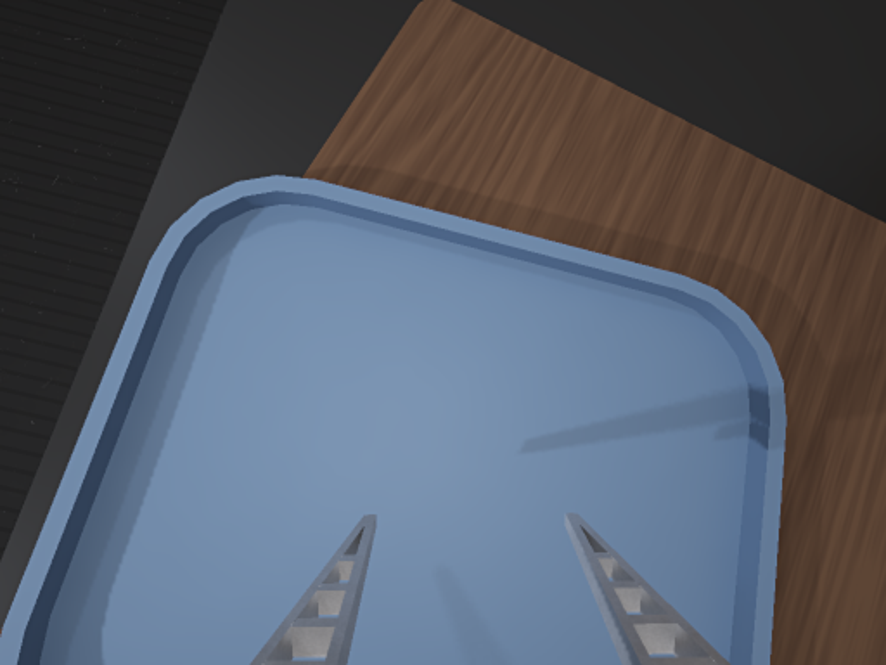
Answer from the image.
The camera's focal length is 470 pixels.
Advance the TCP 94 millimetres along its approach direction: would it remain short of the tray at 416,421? nope
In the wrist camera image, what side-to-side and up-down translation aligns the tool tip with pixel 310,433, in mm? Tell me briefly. Jog 68 millimetres left and 17 millimetres up.
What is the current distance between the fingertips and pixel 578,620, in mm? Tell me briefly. The gap is 78 millimetres.
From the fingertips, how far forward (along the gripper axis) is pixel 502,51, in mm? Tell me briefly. 129 millimetres or so.
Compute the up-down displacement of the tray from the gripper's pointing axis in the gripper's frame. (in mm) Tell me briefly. About 20 millimetres up.
